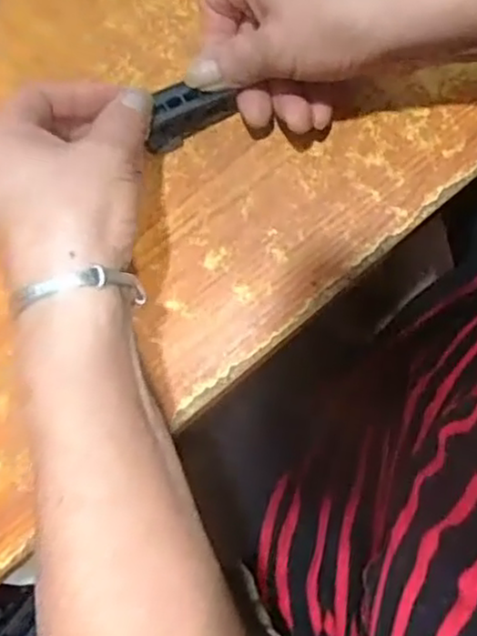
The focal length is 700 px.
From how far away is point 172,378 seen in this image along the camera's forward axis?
0.36 meters

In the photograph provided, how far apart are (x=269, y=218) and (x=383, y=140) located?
75 millimetres

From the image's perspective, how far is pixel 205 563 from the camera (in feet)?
0.90

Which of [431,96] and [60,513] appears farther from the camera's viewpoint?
[431,96]

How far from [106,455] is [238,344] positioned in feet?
0.36

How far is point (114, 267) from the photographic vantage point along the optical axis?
0.29 metres

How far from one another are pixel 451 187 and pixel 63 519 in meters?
0.24

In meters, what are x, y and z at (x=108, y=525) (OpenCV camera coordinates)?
(-0.043, 0.070, 0.261)

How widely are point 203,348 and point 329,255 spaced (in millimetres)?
80

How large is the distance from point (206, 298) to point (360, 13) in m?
0.16

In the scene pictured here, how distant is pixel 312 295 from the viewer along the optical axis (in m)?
0.36

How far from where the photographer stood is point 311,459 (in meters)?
0.43

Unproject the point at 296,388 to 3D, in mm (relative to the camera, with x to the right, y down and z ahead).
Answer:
(39, 43, 459)

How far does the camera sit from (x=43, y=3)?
1.318ft

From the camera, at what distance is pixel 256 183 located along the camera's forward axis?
0.37 m

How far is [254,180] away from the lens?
1.221 ft

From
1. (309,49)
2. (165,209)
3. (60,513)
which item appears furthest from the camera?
(165,209)

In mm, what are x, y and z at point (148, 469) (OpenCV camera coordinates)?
(-32, 55, 276)

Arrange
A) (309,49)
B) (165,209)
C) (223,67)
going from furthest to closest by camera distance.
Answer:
(165,209), (223,67), (309,49)

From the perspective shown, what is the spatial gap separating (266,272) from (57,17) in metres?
0.19

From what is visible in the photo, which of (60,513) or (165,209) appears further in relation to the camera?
(165,209)

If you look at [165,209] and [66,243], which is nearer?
[66,243]

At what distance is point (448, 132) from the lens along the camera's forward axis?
36.2cm
